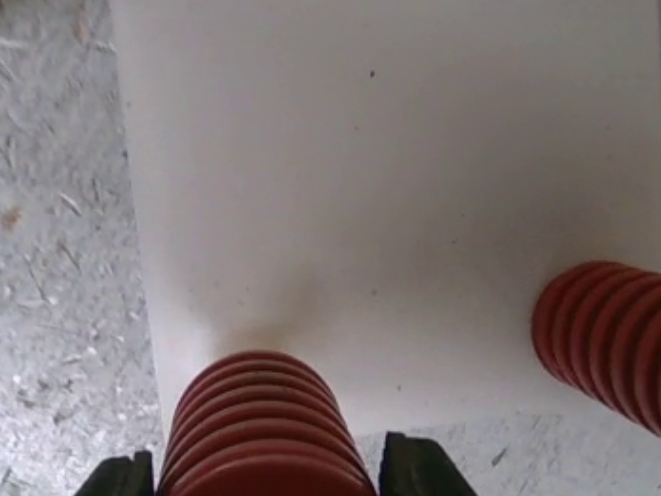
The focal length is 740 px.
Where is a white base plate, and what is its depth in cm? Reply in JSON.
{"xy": [390, 46], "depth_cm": 17.1}
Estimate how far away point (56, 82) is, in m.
0.17
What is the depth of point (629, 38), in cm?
17.7
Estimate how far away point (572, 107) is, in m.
0.18
